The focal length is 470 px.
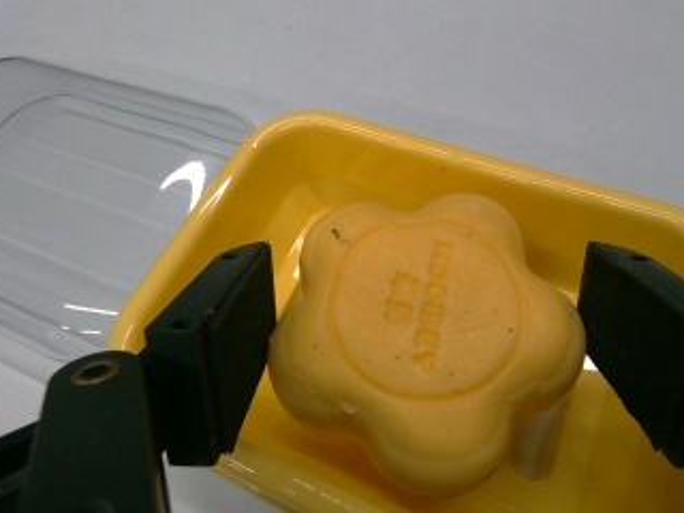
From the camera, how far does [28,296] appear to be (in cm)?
16.6

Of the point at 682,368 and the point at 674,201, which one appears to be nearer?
the point at 682,368

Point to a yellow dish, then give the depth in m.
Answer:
(620,225), 0.105 m

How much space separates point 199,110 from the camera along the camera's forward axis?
0.637 feet

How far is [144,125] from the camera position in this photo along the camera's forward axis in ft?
0.642

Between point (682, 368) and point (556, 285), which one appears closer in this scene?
point (682, 368)

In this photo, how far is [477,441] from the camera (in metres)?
0.078

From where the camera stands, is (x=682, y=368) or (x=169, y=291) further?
(x=169, y=291)

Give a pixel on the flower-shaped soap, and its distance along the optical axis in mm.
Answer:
(430, 345), 85 mm

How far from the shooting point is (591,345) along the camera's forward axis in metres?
0.085

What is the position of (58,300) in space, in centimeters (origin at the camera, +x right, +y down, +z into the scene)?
(-9.3, 1.5, 16.2)

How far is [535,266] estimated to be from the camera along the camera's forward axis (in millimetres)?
125

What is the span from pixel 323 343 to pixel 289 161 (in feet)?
0.214

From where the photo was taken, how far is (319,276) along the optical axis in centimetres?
9.8

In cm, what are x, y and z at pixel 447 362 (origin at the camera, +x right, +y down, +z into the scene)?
(1.9, 1.9, 8.3)

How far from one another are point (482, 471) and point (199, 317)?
0.054 metres

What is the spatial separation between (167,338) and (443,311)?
0.159 feet

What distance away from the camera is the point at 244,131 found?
0.184m

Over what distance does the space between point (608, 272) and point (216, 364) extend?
0.226ft
